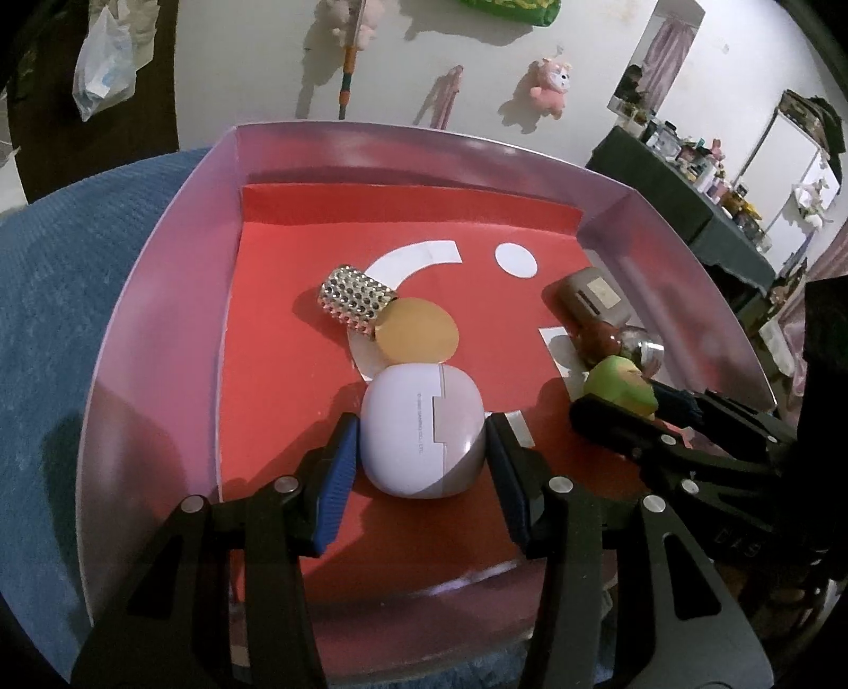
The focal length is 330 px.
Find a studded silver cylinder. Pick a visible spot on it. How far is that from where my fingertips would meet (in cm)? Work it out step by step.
Where the fingertips would meet: at (420, 423), depth ≈ 13.1 cm
Studded silver cylinder: at (355, 300), depth ≈ 13.9 cm
Forward = object depth − fingertip depth = 13.9 − 13.1 = 0.8 cm
Right of the fingertips ≈ -2.8 cm
Down from the fingertips ≈ -5.1 cm
Distance = √(forward² + right² + down²) = √(0.8² + (-2.8)² + (-5.1)²) = 5.9 cm
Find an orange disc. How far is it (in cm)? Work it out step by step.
Location: (419, 329)
Opposite edges: (374, 331), (457, 329)
Apparent size = √((457 − 374)² + (331 − 329)²) = 83 px
Actual size ≈ 3.7 cm
Depth = focal length × actual size ÷ apparent size = 330 × 3.7 ÷ 83 = 14.7 cm
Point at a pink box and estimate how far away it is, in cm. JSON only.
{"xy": [159, 297], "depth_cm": 7.9}
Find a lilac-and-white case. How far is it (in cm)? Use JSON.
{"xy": [424, 435], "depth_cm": 10.5}
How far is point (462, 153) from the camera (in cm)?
18.1
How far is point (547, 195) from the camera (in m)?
0.220
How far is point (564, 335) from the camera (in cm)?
18.8
